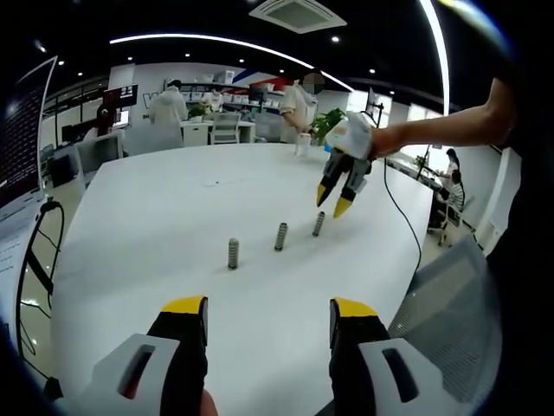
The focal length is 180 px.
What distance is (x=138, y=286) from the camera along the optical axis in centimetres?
21.5

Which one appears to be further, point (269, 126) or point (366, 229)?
point (269, 126)

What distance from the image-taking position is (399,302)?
0.832ft

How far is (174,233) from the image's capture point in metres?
0.336

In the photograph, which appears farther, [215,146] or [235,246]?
[215,146]

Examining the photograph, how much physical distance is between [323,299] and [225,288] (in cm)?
15.2

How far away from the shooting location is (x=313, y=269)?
0.315 metres

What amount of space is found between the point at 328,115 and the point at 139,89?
574.5 cm

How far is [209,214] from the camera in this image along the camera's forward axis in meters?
0.413

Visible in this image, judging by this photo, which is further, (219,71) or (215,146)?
(219,71)

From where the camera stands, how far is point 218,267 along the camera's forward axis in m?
0.286

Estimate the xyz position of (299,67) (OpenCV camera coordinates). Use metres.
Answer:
(0.904, -5.031, 4.621)

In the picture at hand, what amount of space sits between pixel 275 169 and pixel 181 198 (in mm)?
444

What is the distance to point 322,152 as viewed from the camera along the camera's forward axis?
141.0 centimetres

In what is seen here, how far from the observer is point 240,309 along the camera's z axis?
8.94 inches

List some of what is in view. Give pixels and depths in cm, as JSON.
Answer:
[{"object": "pins", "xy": [232, 253], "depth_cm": 27.0}]

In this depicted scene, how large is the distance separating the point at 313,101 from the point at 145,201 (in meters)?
1.636

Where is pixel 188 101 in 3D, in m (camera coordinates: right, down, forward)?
(-2.452, -3.337, 4.171)
